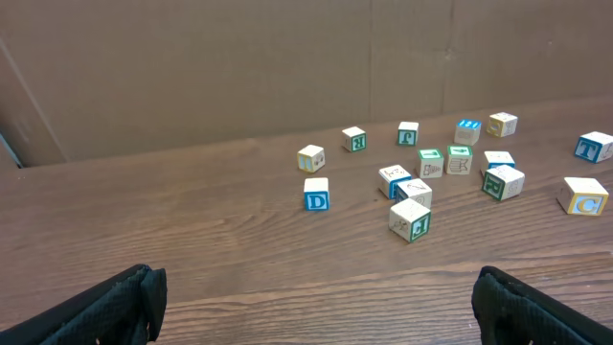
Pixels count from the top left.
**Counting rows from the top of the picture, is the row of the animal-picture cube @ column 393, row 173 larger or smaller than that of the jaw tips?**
smaller

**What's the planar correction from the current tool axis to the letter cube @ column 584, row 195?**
right 29.4 cm, then down 9.3 cm

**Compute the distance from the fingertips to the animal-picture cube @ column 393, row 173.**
about 32.1 cm

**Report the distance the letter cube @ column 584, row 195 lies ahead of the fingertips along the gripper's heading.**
about 21.2 cm

